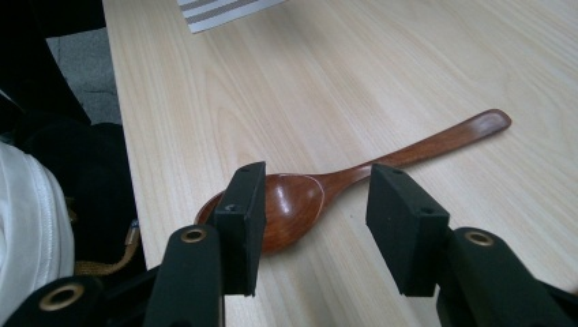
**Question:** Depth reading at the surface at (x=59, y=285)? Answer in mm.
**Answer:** 56

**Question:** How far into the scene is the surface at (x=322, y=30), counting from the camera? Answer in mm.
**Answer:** 237

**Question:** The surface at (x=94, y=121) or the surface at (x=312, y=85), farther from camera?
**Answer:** surface at (x=94, y=121)

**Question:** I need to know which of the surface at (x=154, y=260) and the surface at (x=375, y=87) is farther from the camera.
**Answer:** surface at (x=375, y=87)

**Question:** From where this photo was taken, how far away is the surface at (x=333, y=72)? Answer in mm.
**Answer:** 211

